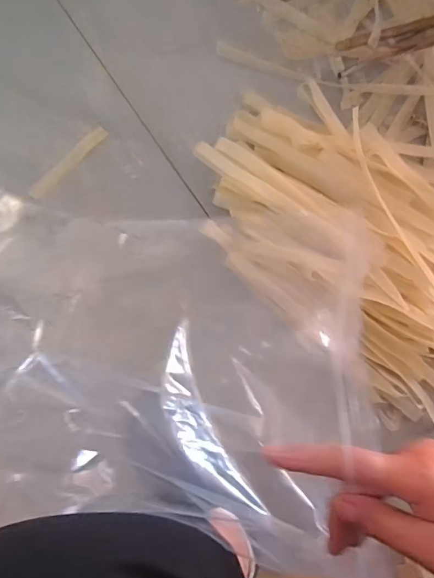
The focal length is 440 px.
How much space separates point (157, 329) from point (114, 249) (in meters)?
0.11

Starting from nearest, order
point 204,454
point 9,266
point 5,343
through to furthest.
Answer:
1. point 204,454
2. point 5,343
3. point 9,266

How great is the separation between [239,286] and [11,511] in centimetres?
34.3

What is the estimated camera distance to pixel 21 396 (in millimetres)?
388

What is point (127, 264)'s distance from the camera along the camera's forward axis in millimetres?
545

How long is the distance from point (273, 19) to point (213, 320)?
0.45 metres

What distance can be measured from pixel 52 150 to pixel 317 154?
349 millimetres

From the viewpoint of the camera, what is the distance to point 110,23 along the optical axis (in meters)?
0.61

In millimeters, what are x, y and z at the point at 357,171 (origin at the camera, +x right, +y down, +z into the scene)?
(175, -148, 560)

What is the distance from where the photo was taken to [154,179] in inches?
23.53

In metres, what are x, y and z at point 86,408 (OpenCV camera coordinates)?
(-0.115, 0.106, 0.385)

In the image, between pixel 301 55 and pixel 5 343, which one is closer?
pixel 5 343

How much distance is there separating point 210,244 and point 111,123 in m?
0.22

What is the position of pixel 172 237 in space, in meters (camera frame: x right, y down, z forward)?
(-0.058, -0.066, 0.564)

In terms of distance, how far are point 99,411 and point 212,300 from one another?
0.22 m

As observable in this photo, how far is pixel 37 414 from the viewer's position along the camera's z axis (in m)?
0.38

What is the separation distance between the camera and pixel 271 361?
56.0 centimetres

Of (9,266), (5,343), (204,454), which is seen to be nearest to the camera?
(204,454)

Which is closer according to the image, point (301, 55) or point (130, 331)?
point (130, 331)

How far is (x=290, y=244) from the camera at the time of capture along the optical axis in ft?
1.84

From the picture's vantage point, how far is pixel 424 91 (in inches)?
24.82

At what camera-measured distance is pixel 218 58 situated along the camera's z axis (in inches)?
24.76

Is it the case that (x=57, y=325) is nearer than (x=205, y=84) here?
Yes
